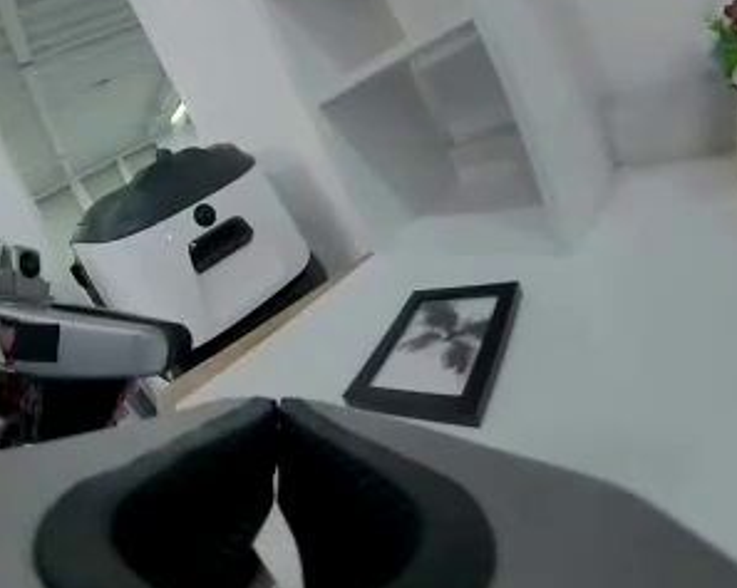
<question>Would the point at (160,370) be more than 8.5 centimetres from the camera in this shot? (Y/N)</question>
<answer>Y</answer>
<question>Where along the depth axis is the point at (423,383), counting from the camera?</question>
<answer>Depth: 12.1 inches.</answer>
